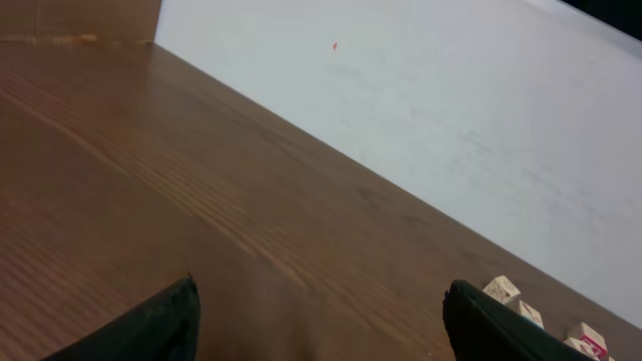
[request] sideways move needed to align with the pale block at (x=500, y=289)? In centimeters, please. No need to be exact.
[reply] Estimate: 24 cm to the right.
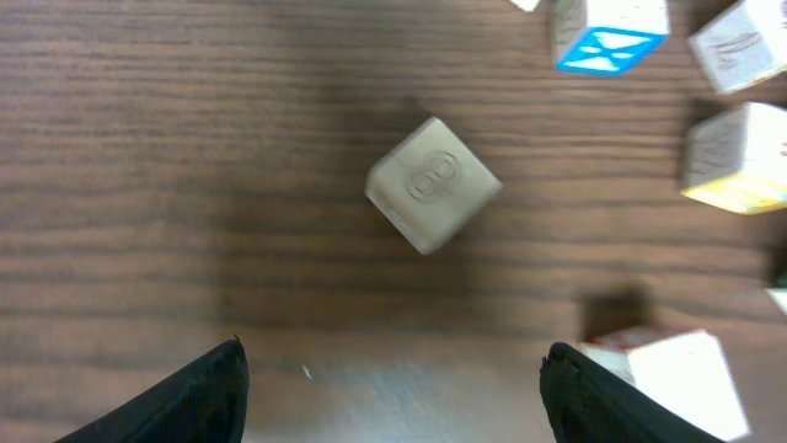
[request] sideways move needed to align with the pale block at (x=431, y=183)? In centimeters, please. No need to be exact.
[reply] Estimate: 1 cm to the right.
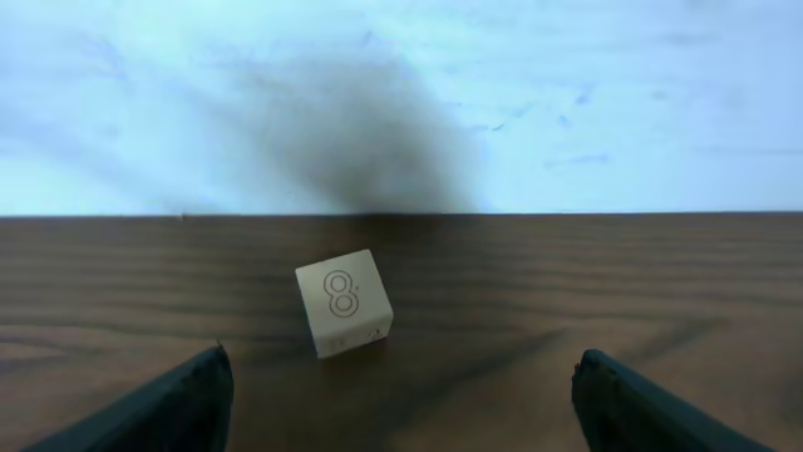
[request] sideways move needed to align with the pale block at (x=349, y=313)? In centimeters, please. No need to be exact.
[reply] Estimate: 2 cm to the left.
